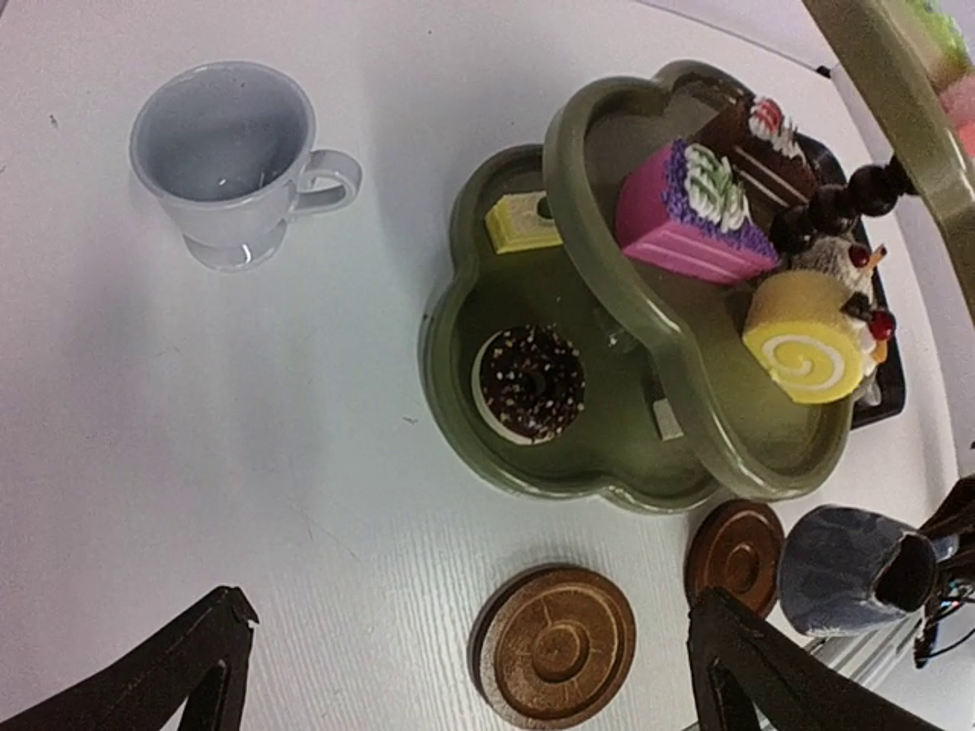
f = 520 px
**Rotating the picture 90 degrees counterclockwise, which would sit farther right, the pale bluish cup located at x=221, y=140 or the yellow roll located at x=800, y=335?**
the yellow roll

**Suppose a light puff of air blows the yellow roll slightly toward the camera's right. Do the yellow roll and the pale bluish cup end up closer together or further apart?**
further apart

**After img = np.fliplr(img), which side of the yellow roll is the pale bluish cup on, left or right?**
right

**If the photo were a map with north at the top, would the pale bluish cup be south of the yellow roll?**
no

